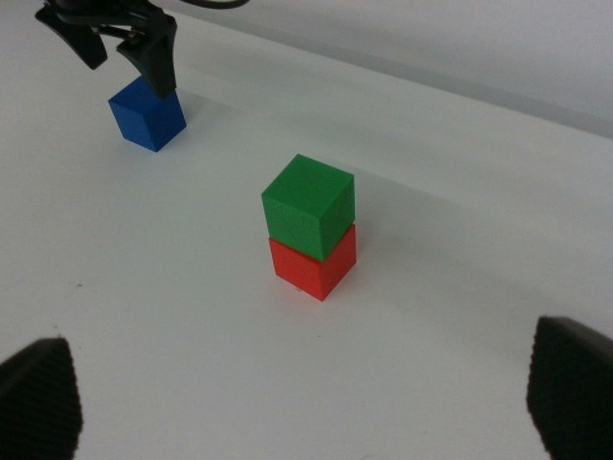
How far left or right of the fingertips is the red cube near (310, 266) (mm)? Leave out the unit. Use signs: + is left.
-15
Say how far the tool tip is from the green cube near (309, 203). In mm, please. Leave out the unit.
289
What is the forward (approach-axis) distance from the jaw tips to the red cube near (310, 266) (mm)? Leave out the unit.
308
